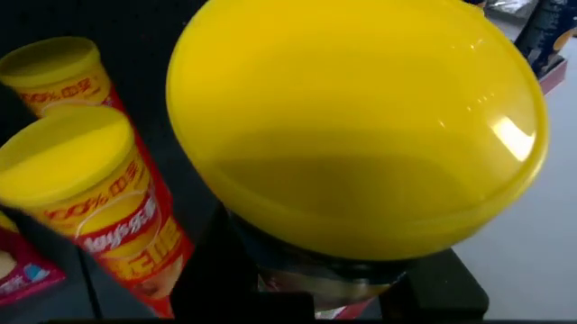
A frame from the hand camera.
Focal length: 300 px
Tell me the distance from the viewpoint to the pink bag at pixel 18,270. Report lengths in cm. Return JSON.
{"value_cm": 29.2}

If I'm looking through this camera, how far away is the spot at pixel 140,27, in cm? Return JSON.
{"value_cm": 35.5}

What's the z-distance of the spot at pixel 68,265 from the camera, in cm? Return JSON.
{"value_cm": 32.7}

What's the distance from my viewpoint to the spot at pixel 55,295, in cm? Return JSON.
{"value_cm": 30.6}

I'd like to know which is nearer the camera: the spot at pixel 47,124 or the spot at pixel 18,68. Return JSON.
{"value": "spot at pixel 47,124"}

